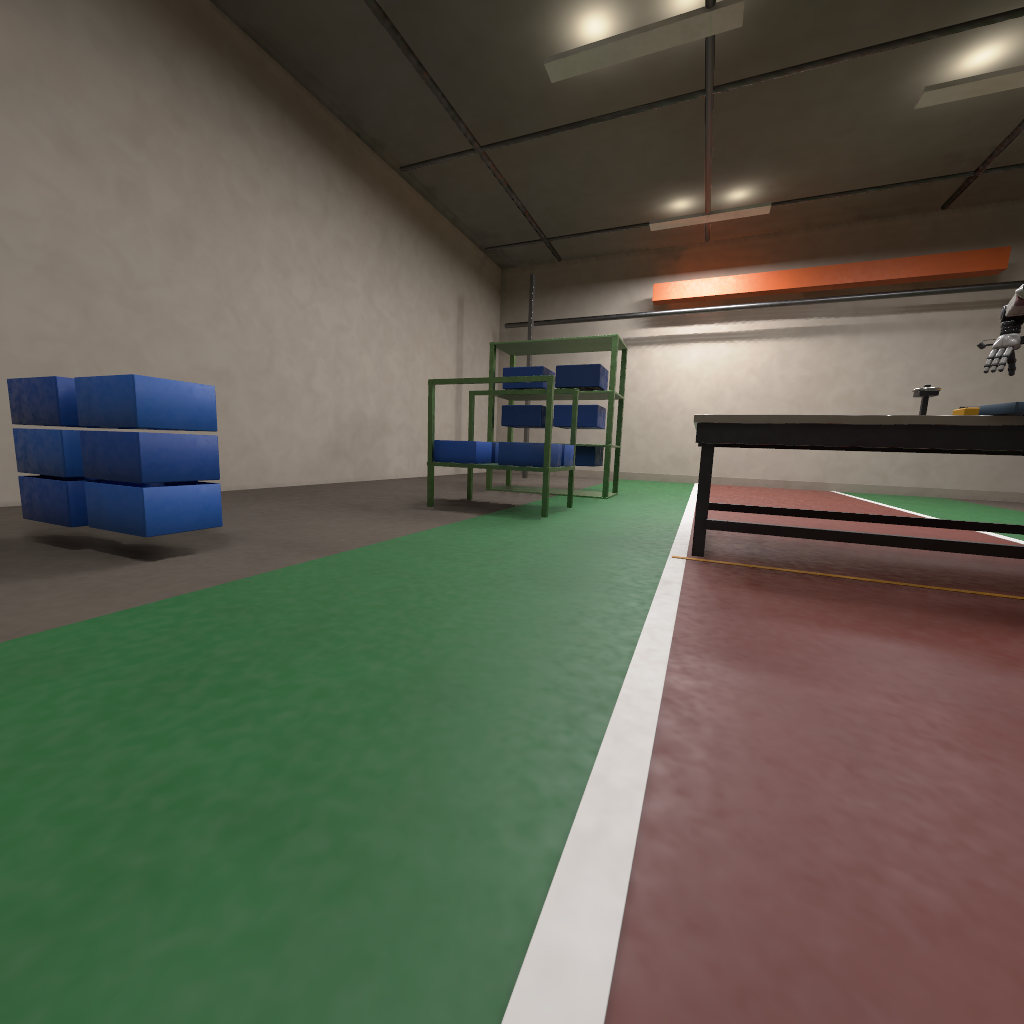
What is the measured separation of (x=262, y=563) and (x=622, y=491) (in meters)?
5.847

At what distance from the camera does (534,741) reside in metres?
0.937

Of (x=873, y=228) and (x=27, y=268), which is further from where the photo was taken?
(x=873, y=228)

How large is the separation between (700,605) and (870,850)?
1152 mm

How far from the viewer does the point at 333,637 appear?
4.606 feet

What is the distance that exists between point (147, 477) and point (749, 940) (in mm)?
2658

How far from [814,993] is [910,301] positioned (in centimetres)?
1159.2

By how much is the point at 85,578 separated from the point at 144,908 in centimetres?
191.0

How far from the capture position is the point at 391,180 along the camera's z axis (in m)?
7.485

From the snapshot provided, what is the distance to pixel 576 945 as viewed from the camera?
54.6 centimetres

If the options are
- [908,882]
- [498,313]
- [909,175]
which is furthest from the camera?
[498,313]

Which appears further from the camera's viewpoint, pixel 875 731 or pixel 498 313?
pixel 498 313

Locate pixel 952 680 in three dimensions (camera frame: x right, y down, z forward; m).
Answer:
(1.249, 0.478, 1.265)

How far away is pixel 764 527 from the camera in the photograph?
2542 millimetres

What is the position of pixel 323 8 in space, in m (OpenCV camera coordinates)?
(-2.012, -5.375, 4.762)

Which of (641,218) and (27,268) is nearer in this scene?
(27,268)

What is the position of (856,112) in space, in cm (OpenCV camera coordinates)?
(456.9, -529.9, 591.7)

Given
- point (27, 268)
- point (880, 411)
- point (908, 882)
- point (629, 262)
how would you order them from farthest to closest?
point (629, 262) > point (880, 411) > point (27, 268) > point (908, 882)

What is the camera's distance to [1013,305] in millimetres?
1784

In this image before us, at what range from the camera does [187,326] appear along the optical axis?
479.5cm

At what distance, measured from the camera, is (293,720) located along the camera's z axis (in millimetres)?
979

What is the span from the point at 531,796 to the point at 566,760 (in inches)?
4.75

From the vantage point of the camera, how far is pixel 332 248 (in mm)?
6480
